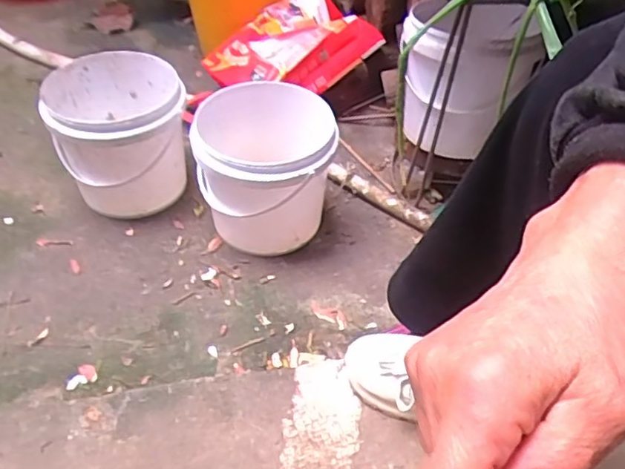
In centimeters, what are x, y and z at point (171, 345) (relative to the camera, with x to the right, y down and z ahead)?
(-19.4, 15.3, 81.4)

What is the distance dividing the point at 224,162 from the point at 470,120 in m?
0.376

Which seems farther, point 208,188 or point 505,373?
point 208,188

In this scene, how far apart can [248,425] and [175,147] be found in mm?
442

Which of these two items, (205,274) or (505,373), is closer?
(505,373)

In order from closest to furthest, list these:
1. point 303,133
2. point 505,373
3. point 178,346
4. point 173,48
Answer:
point 505,373 → point 178,346 → point 303,133 → point 173,48

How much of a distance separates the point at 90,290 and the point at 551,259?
76.6 cm

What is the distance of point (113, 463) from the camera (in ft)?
2.151

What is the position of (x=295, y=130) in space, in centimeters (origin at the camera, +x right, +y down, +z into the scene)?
(-2.8, -16.8, 95.4)

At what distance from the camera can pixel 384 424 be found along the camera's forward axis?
70.4 cm

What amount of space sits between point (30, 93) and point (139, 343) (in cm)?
60.4

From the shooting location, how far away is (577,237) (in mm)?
230

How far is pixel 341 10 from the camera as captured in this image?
1.199 m

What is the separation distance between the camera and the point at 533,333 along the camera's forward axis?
0.198m

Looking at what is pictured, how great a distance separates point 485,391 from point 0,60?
1299mm

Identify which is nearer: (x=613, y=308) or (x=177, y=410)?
(x=613, y=308)

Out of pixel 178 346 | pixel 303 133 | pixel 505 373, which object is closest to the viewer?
pixel 505 373

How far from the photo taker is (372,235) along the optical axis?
964 mm

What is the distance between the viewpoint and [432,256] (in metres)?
0.512

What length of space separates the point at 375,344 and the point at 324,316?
0.514ft

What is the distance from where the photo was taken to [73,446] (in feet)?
2.188

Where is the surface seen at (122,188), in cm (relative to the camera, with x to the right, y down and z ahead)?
(-28.7, -7.0, 88.9)

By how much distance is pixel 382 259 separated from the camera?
0.929 m
